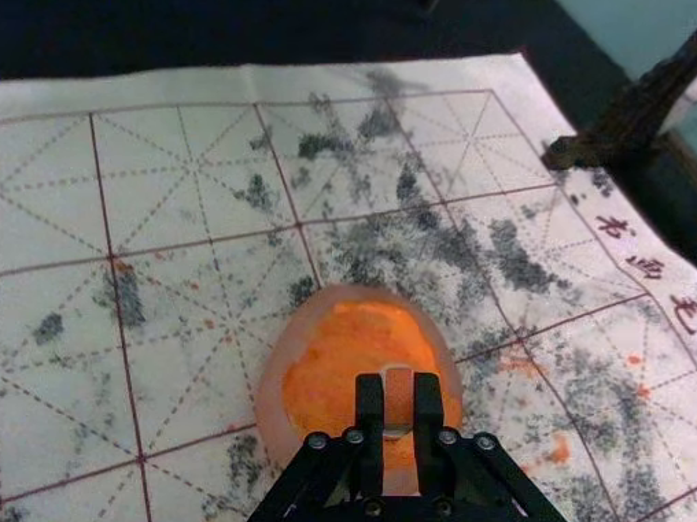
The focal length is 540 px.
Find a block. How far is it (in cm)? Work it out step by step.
Location: (398, 398)
Edge pixels: (397, 367), (397, 437)
Size in the image = 437 − 367 = 70 px
Actual size ≈ 1.9 cm
Distance = focal length × actual size ÷ size in the image = 540 × 1.9 ÷ 70 = 14.7 cm
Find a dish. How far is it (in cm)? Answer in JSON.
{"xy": [279, 367], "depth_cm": 24.1}
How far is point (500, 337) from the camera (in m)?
0.300
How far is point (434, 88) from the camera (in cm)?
42.2
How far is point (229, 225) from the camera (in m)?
0.299
